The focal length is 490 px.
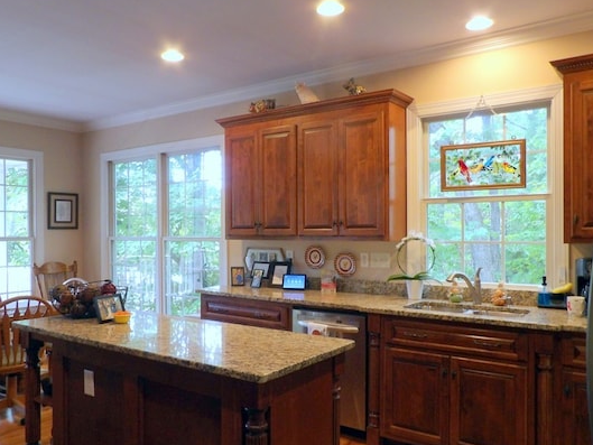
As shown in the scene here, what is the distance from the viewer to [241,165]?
13.8ft

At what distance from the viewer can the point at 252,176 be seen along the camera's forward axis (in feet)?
13.5

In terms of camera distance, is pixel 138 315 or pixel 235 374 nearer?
pixel 235 374

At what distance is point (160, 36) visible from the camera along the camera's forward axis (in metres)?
3.30

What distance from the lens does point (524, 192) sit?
3373 millimetres

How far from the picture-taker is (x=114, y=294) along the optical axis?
2.66 metres

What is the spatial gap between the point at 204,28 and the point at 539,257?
2651mm

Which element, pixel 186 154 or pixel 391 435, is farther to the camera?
pixel 186 154

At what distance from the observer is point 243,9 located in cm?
292

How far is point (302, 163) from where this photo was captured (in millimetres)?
3861

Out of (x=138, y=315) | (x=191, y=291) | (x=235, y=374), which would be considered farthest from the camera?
(x=191, y=291)

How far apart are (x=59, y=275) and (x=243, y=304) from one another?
3.02m

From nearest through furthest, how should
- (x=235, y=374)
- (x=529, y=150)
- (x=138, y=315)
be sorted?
(x=235, y=374), (x=138, y=315), (x=529, y=150)

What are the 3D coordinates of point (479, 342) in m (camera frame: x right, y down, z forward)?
(1.04, 0.69, 2.82)

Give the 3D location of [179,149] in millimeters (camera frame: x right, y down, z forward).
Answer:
(-1210, -753, 5120)

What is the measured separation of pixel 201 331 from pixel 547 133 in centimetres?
255

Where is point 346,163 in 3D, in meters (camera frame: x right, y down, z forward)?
(0.37, -0.43, 3.64)

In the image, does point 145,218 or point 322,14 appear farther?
point 145,218

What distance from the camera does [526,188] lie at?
337 cm

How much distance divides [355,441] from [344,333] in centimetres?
75

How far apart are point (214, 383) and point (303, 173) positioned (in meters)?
2.29

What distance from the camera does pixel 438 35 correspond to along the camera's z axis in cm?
335

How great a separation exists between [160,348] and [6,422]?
2445 millimetres
